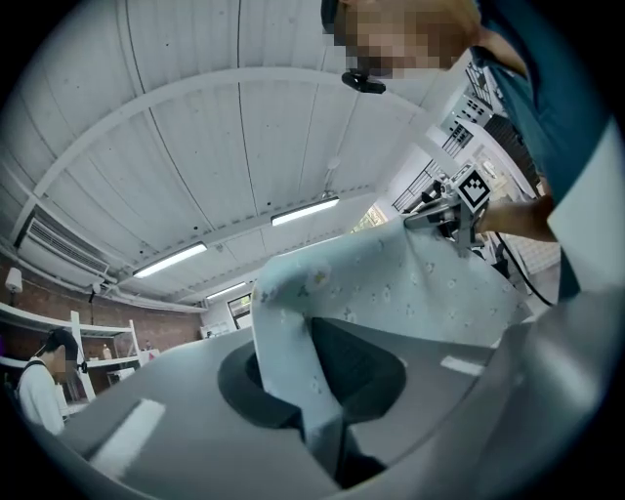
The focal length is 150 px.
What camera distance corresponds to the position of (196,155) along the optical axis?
1.092 meters

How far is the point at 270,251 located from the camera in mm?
3965

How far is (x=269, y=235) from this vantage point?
3.236m

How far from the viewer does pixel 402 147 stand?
2451 millimetres

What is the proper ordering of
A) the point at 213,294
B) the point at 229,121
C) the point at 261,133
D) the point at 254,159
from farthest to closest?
1. the point at 213,294
2. the point at 254,159
3. the point at 261,133
4. the point at 229,121

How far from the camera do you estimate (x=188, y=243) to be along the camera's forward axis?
1991 millimetres

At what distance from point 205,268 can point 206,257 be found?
0.509 meters

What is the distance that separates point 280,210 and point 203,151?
1.564 m

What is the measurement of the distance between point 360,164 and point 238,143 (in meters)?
2.126

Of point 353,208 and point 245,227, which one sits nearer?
point 245,227

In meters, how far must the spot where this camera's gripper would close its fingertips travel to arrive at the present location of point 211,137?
1.707

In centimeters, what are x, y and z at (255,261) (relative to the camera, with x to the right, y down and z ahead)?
(-156.0, 37.6, 403.6)

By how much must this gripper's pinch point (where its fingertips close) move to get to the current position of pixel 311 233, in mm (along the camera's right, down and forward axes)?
(14, -473, 4217)

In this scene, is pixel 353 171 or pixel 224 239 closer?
pixel 224 239

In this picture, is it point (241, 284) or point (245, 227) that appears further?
point (241, 284)

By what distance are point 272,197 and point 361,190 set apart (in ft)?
6.972

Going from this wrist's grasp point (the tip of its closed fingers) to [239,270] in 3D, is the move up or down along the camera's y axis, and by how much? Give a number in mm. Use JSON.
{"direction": "down", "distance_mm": 568}

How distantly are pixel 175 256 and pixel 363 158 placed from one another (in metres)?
3.332

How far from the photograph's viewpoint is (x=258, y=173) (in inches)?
66.47

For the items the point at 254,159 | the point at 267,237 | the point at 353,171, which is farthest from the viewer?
the point at 267,237

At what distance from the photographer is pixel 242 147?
1.301 metres

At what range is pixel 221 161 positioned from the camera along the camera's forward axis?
4.275 feet

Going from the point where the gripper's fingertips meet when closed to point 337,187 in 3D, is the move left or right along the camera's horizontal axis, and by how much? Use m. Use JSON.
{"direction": "right", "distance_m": 0.531}

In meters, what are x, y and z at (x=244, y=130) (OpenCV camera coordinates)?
(-0.643, -1.157, 1.147)

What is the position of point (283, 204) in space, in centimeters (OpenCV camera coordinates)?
(-46.3, -76.0, 249.1)

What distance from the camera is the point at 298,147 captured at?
64.17 inches

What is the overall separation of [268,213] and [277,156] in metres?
1.043
